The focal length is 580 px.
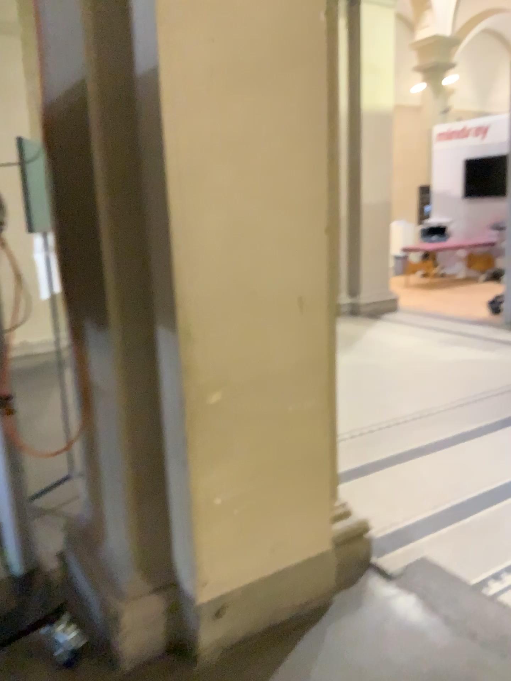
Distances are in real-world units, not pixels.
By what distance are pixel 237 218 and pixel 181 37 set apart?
20.1 inches

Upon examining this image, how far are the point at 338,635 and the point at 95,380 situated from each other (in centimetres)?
124

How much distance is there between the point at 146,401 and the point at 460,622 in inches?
53.2

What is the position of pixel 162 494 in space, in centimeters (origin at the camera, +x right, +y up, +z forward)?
(-32, -56, 199)

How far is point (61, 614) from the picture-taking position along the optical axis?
2.03 metres

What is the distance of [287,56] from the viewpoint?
1.73 m

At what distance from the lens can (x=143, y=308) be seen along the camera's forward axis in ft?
5.93

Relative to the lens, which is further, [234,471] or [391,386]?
[391,386]

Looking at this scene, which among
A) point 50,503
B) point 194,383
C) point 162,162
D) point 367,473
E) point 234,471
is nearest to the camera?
point 162,162

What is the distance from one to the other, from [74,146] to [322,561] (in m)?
1.71

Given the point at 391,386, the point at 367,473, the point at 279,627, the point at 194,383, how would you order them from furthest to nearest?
the point at 391,386, the point at 367,473, the point at 279,627, the point at 194,383

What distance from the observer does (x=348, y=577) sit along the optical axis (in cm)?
227

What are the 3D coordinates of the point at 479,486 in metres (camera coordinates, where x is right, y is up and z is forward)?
(1.16, -0.79, 2.96)

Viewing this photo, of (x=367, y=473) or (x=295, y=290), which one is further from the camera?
(x=367, y=473)

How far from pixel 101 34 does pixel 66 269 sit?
83 centimetres

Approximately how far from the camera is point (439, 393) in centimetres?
448

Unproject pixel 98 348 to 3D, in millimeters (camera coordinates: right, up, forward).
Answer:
(-547, -54, 2020)

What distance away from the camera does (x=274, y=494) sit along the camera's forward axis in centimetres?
200

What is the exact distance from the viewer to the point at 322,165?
186 centimetres

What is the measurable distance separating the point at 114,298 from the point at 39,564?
3.48 ft

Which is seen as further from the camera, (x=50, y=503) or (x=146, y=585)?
(x=50, y=503)

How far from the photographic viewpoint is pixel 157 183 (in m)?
1.67

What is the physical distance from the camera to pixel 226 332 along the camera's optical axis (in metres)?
1.79
